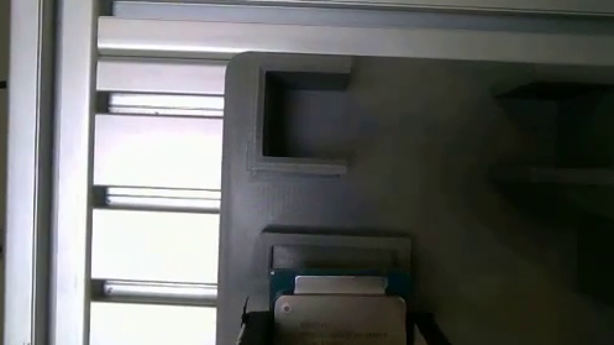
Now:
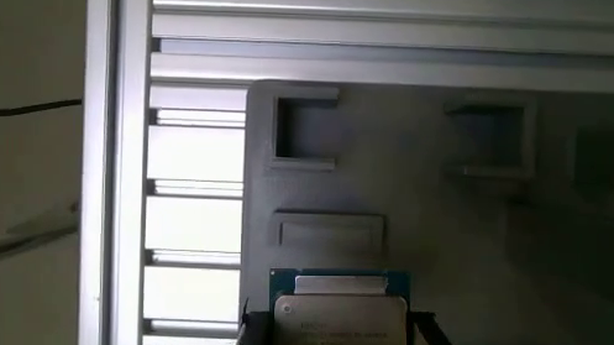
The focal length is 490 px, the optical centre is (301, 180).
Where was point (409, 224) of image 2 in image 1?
[445, 247]
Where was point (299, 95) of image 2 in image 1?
[296, 69]
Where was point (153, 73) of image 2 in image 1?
[102, 45]
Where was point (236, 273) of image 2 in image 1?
[212, 310]
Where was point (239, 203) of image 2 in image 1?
[215, 218]
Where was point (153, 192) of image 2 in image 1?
[104, 203]
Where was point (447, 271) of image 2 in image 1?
[496, 310]
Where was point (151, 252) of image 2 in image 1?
[101, 283]
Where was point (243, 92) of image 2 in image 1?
[222, 69]
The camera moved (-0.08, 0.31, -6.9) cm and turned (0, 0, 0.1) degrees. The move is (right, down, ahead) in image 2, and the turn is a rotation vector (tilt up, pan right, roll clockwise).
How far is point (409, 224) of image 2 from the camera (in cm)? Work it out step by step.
Match in image 1: (445, 247)
Lens distortion: small
Corrected for the turn = (445, 247) rotated by (0, 0, -0.1) degrees = (445, 247)
Shift in x = 445 - 409 = 36 px
Pixels from centre = 445 - 301 = 144 px
Depth = (focal length · move right - pixels from centre · move ahead) / shift = (490 · (-0.08) - 144 · (-6.9)) / 36 = (-39.2 - (-993.6)) / 36 = 954.4 / 36 = 26.5 cm
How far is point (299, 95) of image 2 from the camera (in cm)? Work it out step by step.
Match in image 1: (296, 69)
Lens distortion: small
Corrected for the turn = (296, 69) rotated by (0, 0, -0.1) degrees = (296, 69)
Shift in y = 69 - 95 = -26 px
Pixels from centre = 69 - 180 = -111 px
Depth = (focal length · move down - pixels from centre · move ahead) / shift = (490 · 0.31 - (-111) · (-6.9)) / (-26) = (151.9 - 765.9) / (-26) = -614 / (-26) = 23.6 cm
